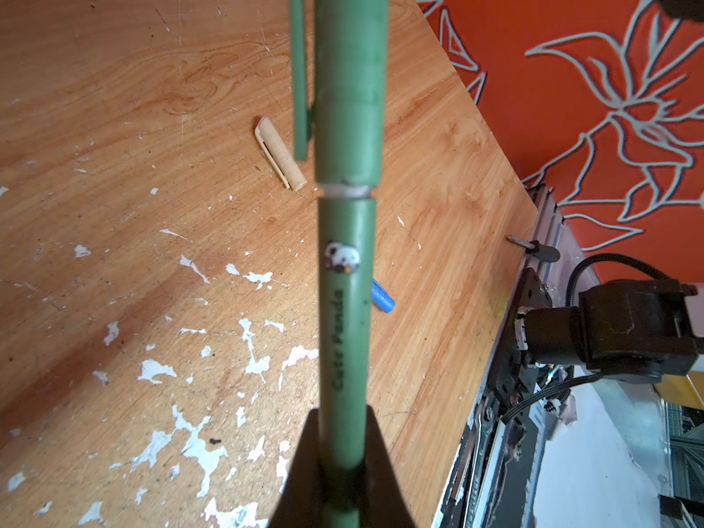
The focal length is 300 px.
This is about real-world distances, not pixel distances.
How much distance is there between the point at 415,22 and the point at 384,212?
12.06 inches

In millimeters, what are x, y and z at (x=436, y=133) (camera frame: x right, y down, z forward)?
(109, -160, 388)

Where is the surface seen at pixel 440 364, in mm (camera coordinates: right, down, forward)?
(87, 92, 303)

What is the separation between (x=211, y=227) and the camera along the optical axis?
0.642 feet

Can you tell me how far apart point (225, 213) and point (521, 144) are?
0.56 m

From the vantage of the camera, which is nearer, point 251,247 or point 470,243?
point 251,247

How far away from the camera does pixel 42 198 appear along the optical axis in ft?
0.48

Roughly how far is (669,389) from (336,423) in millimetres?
934

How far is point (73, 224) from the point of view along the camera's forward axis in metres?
0.15

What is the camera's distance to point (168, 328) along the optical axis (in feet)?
0.56

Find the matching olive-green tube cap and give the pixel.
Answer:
[350,91]

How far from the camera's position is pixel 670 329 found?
281 mm

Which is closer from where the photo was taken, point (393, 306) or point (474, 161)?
point (393, 306)

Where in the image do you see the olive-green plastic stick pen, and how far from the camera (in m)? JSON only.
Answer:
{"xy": [346, 297], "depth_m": 0.051}

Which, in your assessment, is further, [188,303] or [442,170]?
[442,170]

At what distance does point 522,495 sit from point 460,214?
0.968ft

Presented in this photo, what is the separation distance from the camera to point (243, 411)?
0.612 ft

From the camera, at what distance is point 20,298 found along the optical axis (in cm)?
13.5

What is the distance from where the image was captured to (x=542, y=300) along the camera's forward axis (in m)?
0.45
